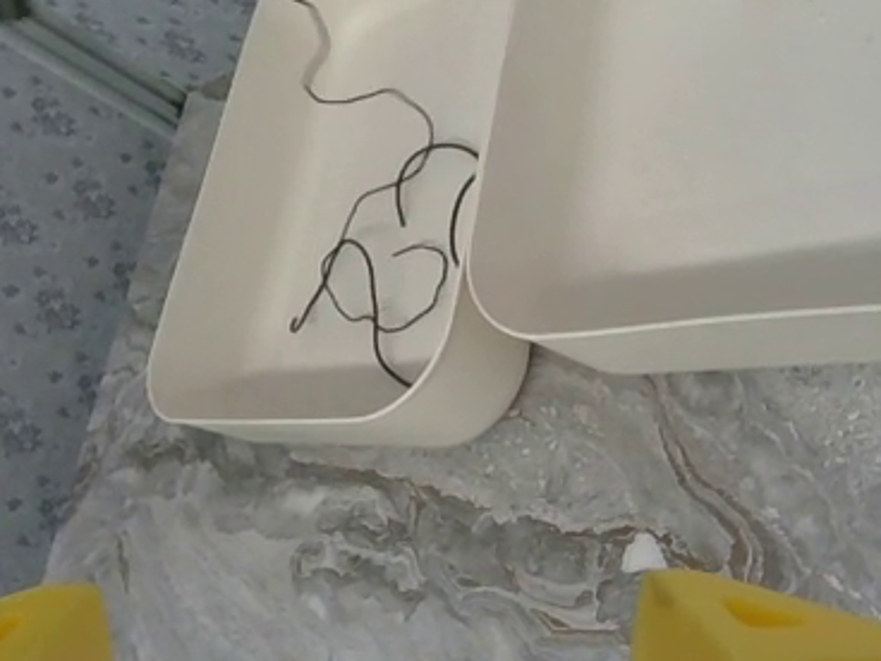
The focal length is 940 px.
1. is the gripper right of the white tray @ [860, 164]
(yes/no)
No
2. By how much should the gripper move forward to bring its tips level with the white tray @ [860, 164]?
Approximately 30.4 centimeters
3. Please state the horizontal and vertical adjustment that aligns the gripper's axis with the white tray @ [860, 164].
21.2 centimeters right, then 5.6 centimeters down
